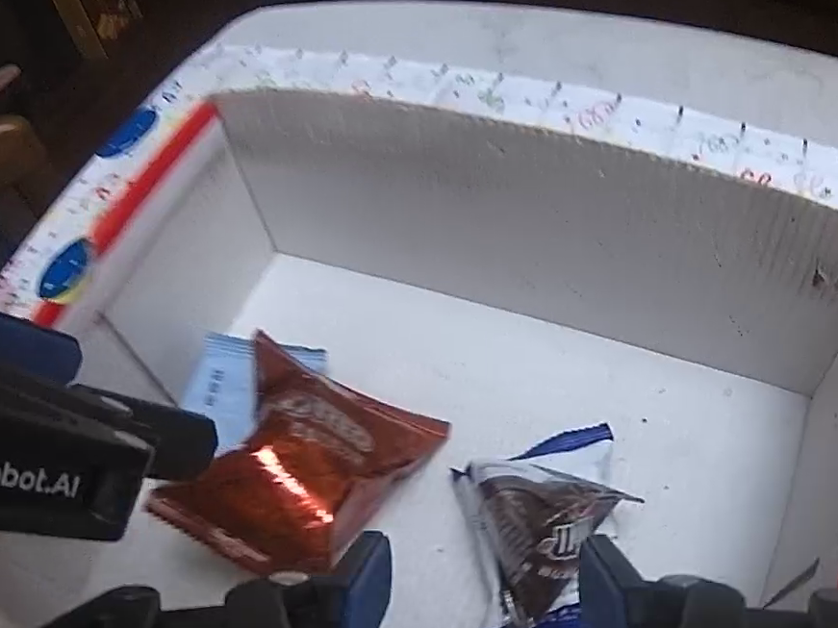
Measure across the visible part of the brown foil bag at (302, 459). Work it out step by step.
True size ≈ 7.9 cm
Edge pixels: (236, 563), (349, 388)
Size in pixels = √((349 − 236)² + (563 − 388)²) = 208 px
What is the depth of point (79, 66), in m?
1.871
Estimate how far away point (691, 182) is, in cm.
23.2
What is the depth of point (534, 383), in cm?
31.4
